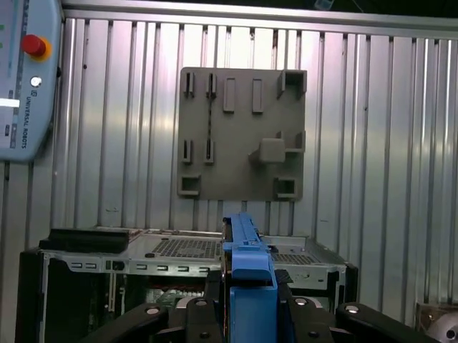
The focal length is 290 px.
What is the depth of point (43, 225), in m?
0.471
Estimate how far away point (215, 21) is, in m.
0.480
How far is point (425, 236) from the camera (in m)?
0.480
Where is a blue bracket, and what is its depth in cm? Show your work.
Position in the image: (253, 296)
Opposite edges: (232, 279), (274, 276)
Size in pixels = √((274 - 232)² + (279 - 276)²) = 42 px
True size ≈ 2.0 cm
Distance = focal length × true size / size in pixels = 290 × 2.0 / 42 = 13.8 cm
